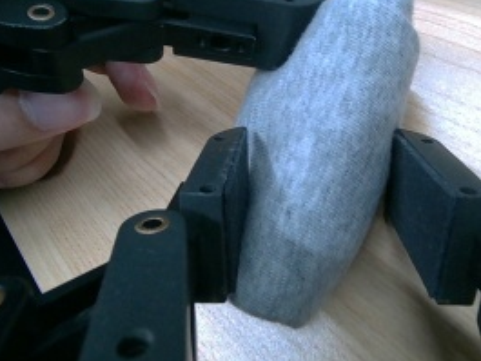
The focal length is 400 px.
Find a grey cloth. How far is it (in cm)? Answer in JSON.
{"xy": [322, 107], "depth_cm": 8.2}
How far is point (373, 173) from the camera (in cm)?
8.3
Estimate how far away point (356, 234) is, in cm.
8.3
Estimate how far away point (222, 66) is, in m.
0.16
